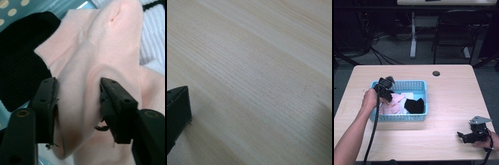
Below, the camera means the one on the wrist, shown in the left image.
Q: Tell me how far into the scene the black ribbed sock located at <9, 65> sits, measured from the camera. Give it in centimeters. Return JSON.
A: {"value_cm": 14.4}
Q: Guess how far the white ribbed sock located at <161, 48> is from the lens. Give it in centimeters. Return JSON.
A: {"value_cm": 12.6}
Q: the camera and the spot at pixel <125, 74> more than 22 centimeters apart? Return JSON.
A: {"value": false}
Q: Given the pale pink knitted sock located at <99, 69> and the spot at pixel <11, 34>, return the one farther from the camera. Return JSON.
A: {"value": "spot at pixel <11, 34>"}
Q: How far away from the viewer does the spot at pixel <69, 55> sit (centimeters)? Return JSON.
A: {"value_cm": 12.3}
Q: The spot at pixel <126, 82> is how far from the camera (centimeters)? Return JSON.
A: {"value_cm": 10.2}
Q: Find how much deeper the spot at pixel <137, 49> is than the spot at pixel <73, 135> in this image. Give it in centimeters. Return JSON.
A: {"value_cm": 2.5}
